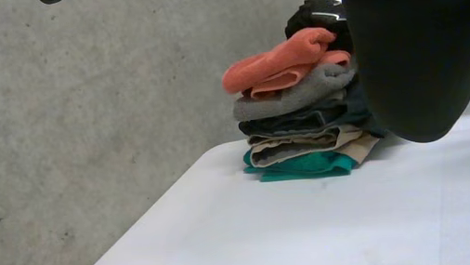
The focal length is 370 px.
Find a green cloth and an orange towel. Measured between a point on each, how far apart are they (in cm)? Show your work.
Green cloth: pixel (319, 165), depth ≈ 55.5 cm
Orange towel: pixel (292, 58), depth ≈ 55.1 cm
Difference in the image plane ≈ 16.8 cm
Depth difference = 55.5 - 55.1 = 0.4 cm
Total distance = √(difference in the image plane² + depth difference²) = √(16.8² + 0.4²) = 16.8 cm
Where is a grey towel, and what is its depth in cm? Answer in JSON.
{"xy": [327, 77], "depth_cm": 53.9}
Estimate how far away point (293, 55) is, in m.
0.549
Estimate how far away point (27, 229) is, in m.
0.595
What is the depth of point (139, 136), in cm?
81.5
